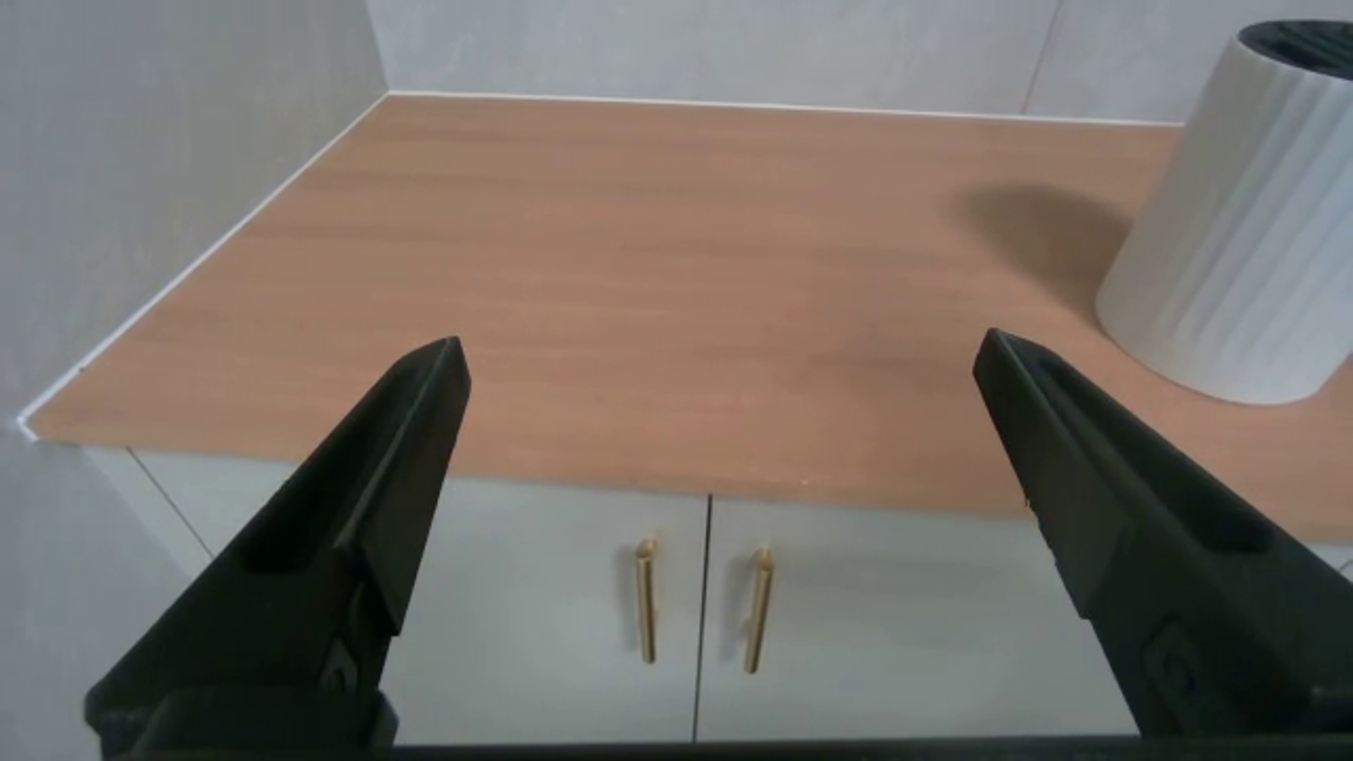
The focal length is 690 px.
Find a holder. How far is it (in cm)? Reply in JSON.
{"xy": [1246, 233], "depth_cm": 40.0}
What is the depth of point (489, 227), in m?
0.58
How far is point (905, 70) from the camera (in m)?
0.78
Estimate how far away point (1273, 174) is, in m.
0.38
